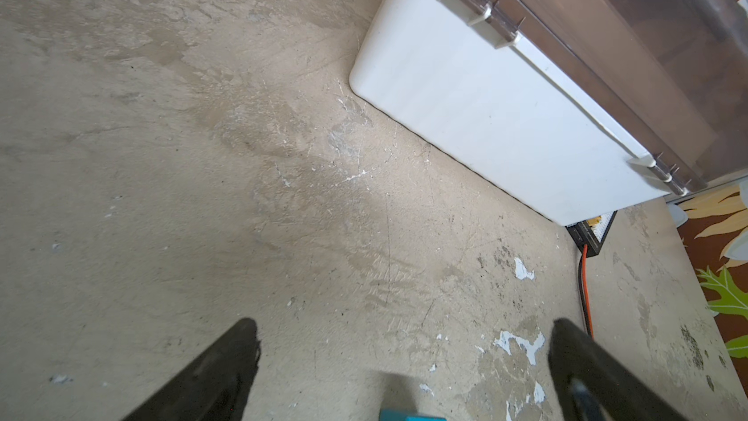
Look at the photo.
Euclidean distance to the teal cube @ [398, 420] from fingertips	11.5 centimeters.
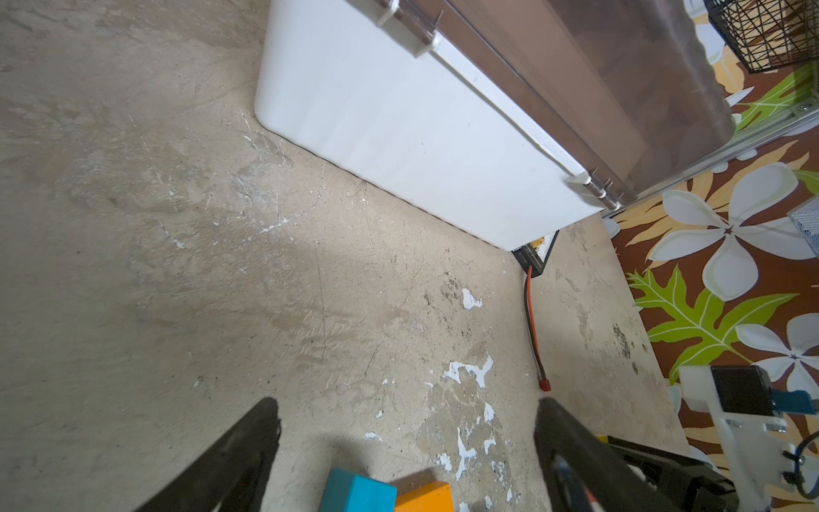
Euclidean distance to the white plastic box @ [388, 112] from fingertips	17.8 centimeters.
